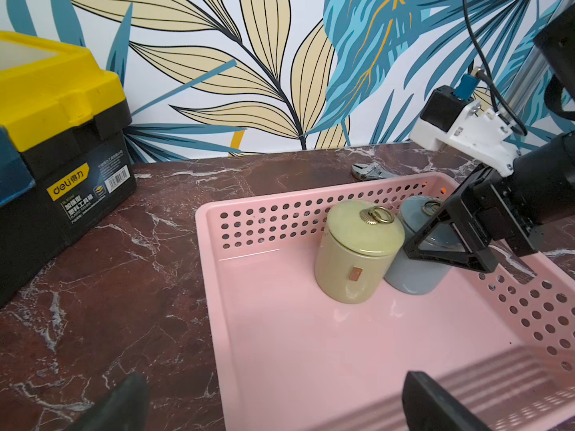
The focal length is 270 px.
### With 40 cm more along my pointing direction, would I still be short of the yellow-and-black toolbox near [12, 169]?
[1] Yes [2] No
[2] No

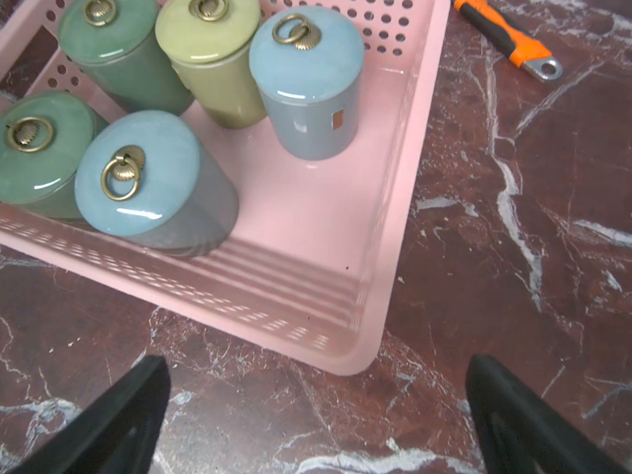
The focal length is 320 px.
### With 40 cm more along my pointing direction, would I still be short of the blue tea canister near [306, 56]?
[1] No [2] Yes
[1] No

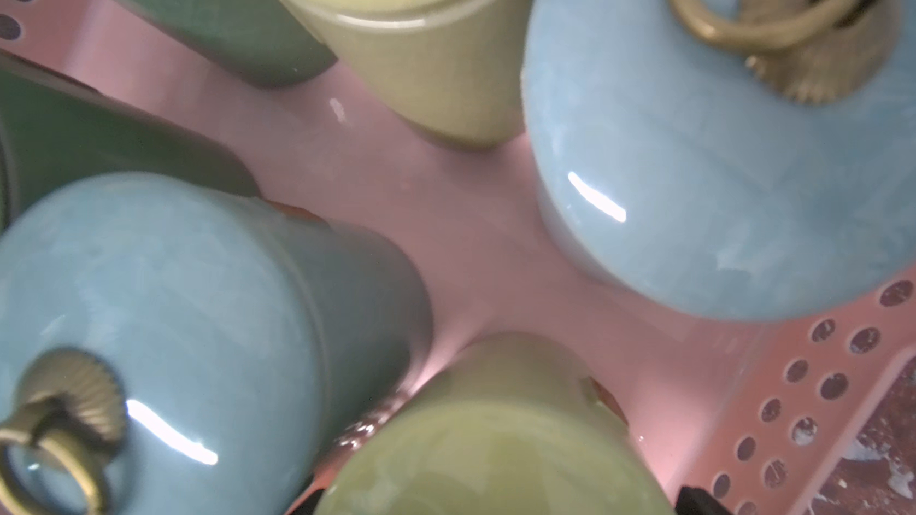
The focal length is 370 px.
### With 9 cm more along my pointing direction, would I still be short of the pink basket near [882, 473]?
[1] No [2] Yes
[1] No

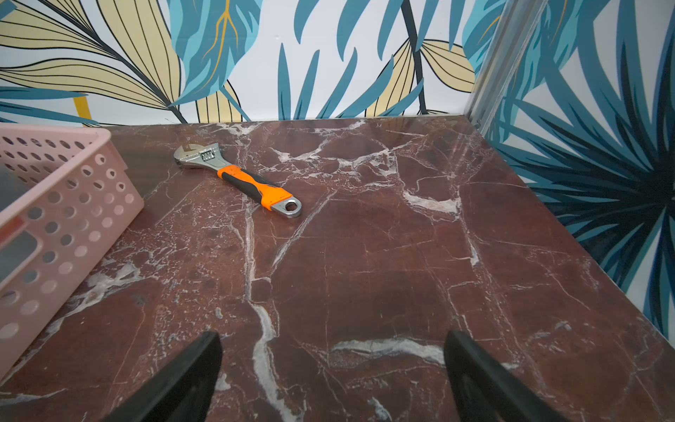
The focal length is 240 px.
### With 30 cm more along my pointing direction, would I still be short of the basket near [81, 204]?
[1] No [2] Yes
[1] No

